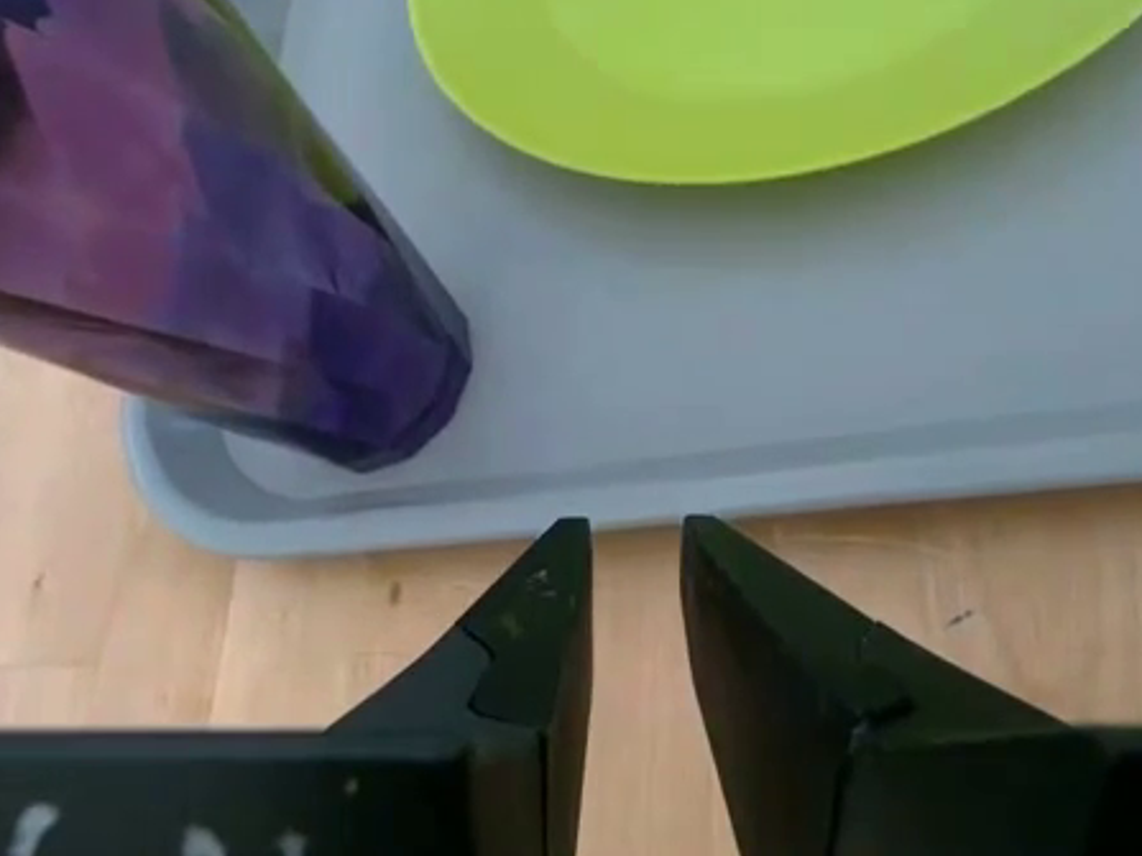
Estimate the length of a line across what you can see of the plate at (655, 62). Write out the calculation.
True size ≈ 18.1 cm
Edge pixels: (427, 65), (1074, 65)
Size in the image = 1074 - 427 = 647 px
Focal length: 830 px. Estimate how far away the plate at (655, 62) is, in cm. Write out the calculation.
Distance = focal length · true size / size in the image = 830 · 18.1 / 647 = 23.2 cm
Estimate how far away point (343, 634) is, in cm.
22.6
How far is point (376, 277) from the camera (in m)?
0.20
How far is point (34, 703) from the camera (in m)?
0.26
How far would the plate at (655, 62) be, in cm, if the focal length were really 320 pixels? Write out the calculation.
Distance = focal length · true size / size in the image = 320 · 18.1 / 647 = 9.0 cm
